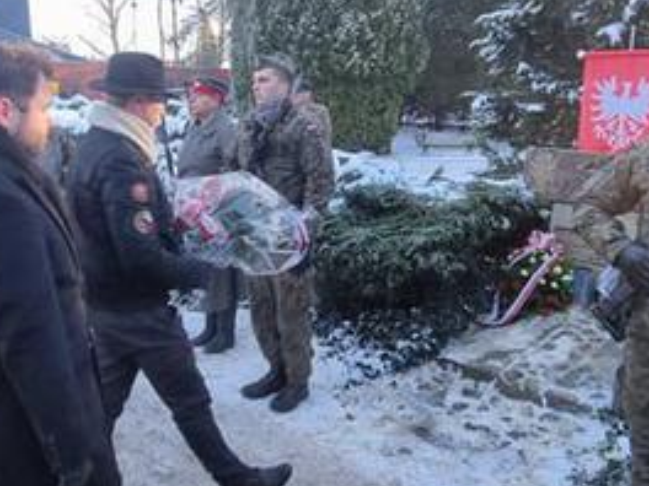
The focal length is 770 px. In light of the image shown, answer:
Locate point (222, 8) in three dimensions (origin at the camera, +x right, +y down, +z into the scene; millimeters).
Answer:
(-1954, -4461, 14822)

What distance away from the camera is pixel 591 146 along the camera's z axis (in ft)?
15.4

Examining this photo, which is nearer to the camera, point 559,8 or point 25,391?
point 25,391

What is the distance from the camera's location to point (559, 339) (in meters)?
4.63

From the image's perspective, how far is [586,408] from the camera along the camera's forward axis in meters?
4.05

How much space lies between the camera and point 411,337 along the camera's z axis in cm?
498

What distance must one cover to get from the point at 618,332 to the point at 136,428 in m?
2.49

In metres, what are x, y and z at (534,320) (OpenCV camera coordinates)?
(1.36, 0.50, 5.03)

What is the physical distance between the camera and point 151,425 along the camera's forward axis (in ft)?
13.4

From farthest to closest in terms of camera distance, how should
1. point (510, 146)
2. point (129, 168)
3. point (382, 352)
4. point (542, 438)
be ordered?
point (510, 146), point (382, 352), point (542, 438), point (129, 168)

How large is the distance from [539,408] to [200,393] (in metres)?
1.96

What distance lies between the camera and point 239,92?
1232 centimetres

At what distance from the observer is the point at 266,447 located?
384cm

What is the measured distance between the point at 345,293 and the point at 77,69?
2498 cm

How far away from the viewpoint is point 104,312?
3.01m

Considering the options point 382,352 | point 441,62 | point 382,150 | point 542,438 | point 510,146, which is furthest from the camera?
point 441,62

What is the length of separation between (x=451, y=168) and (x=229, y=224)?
15.1ft

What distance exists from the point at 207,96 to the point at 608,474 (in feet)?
10.3

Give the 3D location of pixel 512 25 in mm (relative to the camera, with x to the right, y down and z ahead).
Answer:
(1383, -1602, 5794)

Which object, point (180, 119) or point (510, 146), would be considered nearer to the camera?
point (510, 146)

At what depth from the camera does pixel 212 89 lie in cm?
486

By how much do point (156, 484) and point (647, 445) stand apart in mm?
2073

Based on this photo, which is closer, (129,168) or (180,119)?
(129,168)
